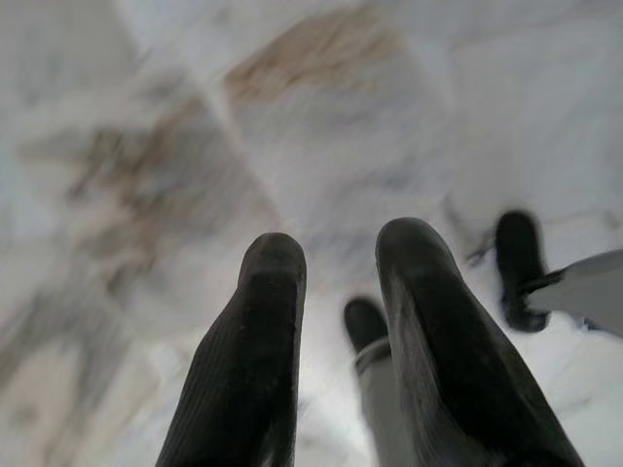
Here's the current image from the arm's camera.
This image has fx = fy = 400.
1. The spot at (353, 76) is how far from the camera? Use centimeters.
Looking through the camera, the spot at (353, 76) is about 63.4 centimeters away.
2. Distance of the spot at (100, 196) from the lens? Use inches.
The range from the camera to the spot at (100, 196) is 25.7 inches.
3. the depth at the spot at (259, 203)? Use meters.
The range from the camera to the spot at (259, 203) is 0.641 meters.
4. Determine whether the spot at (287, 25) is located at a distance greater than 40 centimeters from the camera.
yep
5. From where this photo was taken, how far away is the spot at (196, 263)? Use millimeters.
In this image, the depth of the spot at (196, 263) is roughly 646 millimeters.
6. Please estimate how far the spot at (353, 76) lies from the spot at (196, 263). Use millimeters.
Going straight from the spot at (353, 76) to the spot at (196, 263) covers 398 millimeters.
